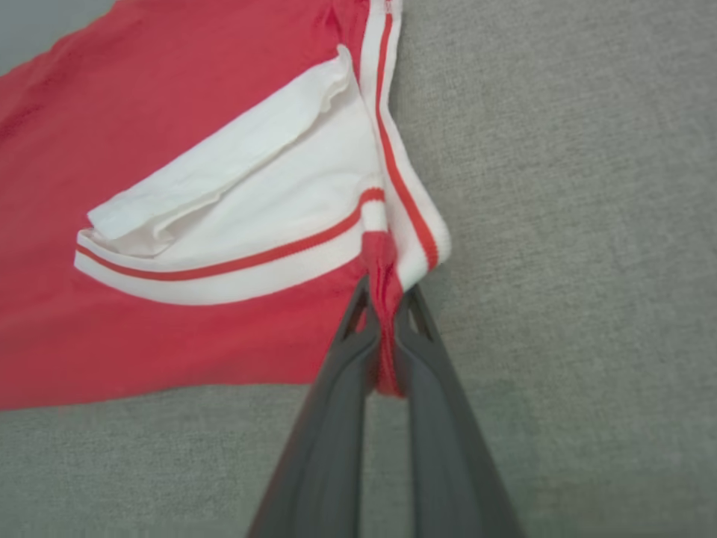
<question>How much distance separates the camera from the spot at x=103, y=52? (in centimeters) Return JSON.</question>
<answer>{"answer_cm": 21.5}</answer>
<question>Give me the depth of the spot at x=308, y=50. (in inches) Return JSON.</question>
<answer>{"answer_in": 6.6}</answer>
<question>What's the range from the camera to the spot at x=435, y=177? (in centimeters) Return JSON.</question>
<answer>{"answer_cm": 14.0}</answer>
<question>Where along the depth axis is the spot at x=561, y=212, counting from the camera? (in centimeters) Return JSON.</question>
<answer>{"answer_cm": 12.2}</answer>
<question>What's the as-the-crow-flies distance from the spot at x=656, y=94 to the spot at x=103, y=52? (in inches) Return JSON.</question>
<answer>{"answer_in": 11.0}</answer>
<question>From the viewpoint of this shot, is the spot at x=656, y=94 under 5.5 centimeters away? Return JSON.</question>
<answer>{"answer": false}</answer>
